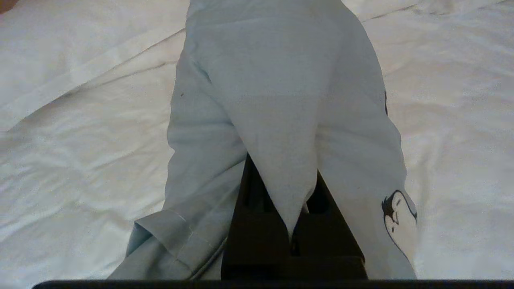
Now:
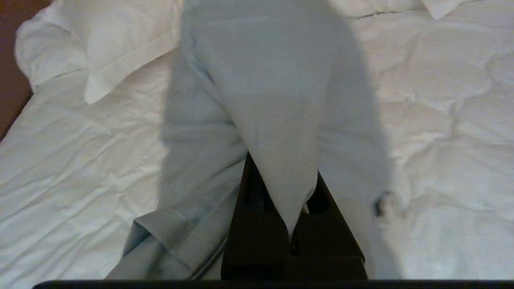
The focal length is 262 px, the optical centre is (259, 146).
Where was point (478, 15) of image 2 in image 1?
[379, 37]
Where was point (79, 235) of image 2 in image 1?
out of view
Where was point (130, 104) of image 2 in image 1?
[34, 145]
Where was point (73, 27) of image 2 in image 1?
out of view
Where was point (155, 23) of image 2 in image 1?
[51, 66]
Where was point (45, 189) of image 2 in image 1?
out of view
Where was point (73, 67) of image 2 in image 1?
out of view
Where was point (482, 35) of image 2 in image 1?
[378, 56]
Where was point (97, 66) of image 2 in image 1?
out of view
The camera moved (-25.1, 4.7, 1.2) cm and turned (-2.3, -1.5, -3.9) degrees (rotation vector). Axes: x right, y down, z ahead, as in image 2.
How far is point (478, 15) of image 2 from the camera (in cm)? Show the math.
In image 1: (379, 37)
Lens distortion: small
Corrected for the turn = (379, 37) rotated by (2.3, 1.5, 3.9) degrees = (397, 32)
Shift in x = 397 - 478 = -81 px
Pixels from centre = 397 - 259 = 138 px
Depth = (focal length * move right - pixels from centre * move ahead) / shift = (262 * (-25.1) - 138 * 1.2) / (-81) = (-6576.2 - 165.6) / (-81) = -6741.8 / (-81) = 83.2 cm
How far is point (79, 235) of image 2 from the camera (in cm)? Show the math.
In image 1: out of view, so can't triangulate
Depth by eye ~ 50.8 cm
